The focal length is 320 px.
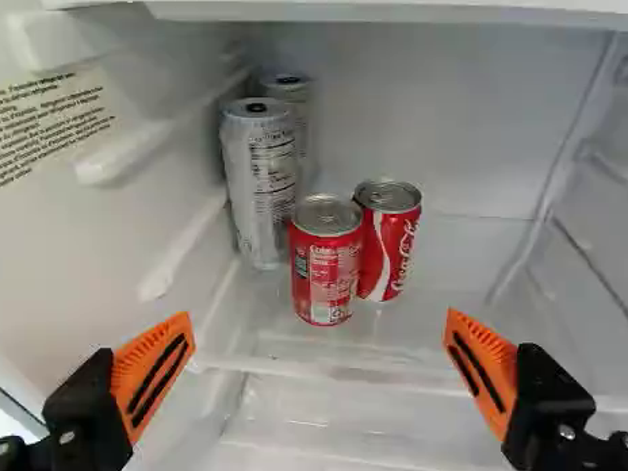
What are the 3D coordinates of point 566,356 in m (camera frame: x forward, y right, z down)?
(0.353, 0.286, 0.137)

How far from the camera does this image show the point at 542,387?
0.363 feet

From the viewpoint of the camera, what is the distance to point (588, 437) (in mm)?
102

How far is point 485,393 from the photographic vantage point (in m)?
0.133

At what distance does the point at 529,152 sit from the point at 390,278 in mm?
251

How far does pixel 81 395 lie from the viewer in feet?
0.348

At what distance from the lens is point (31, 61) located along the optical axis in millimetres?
128

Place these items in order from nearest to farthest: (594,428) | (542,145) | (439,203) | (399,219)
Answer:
(399,219)
(594,428)
(542,145)
(439,203)

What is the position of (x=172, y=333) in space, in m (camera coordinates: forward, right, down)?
(0.159, -0.070, 0.049)

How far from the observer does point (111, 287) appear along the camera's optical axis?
183mm

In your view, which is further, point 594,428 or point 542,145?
point 542,145

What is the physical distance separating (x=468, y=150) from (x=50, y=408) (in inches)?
16.95

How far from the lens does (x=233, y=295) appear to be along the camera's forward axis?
1.135 ft

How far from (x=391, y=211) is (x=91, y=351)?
0.214 metres

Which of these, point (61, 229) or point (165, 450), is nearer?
point (61, 229)

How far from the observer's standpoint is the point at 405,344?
0.451m

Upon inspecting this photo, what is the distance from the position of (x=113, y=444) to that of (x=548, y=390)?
15.6cm

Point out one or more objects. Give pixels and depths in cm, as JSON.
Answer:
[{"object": "side wall", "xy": [22, 229], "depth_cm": 13.1}, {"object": "tall silver can", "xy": [263, 188], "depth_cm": 28.5}]
